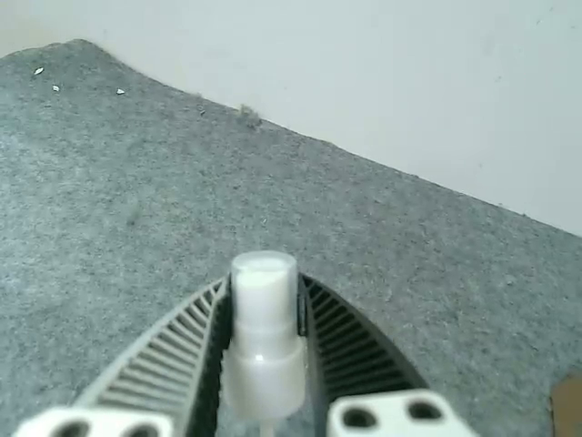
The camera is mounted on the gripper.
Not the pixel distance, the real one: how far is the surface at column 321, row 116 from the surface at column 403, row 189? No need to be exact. Approximately 0.13 m
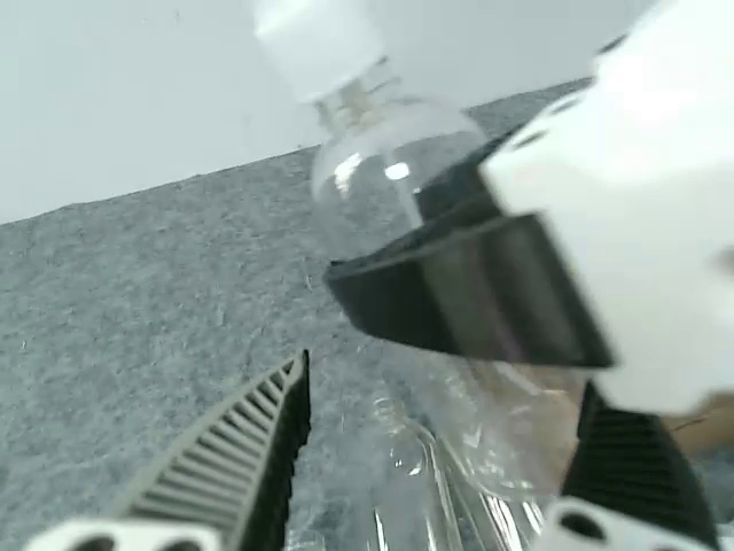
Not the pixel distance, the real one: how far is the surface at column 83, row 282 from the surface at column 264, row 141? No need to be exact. Approximately 0.22 m
